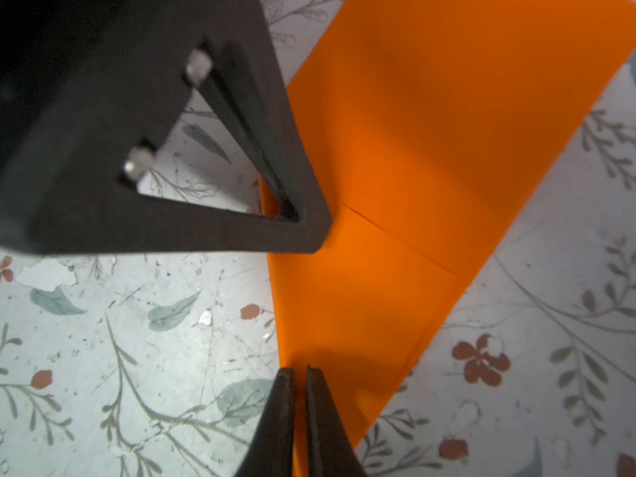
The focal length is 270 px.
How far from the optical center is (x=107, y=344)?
0.111m

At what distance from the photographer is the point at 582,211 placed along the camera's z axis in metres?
0.098

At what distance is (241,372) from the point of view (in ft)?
0.341

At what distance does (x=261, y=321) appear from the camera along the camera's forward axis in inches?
4.14

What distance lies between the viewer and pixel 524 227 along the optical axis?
99 mm

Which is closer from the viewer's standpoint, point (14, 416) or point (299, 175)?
point (299, 175)

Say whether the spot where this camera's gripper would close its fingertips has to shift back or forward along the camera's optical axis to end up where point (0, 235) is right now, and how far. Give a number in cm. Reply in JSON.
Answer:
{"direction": "back", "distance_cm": 6.2}

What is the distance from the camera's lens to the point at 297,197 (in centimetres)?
8.5

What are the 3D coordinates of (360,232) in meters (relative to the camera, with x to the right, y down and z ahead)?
(0.016, -0.002, 0.103)

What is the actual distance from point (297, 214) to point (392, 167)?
42 mm

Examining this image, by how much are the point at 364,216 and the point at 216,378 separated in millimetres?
83

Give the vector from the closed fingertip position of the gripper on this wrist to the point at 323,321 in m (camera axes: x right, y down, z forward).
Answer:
(0.009, -0.019, 0.005)

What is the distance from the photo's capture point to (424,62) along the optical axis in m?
0.107

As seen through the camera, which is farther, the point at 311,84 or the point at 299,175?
the point at 311,84

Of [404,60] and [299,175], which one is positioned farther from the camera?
[404,60]

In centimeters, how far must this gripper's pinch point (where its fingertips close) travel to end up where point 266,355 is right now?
1.7

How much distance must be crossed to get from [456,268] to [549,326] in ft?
0.111

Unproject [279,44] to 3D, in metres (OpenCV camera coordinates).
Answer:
(-0.018, -0.082, 0.117)

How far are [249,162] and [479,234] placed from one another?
9.3cm

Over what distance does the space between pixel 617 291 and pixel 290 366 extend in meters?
0.113

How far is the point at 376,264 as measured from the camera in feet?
0.332

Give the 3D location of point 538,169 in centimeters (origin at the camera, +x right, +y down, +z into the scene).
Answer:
(7.9, -2.3, 10.0)

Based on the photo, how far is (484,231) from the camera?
3.92 inches

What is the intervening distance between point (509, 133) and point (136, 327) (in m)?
0.165

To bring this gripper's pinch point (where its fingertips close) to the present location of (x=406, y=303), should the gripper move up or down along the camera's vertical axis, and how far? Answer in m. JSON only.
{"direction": "up", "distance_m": 0.026}
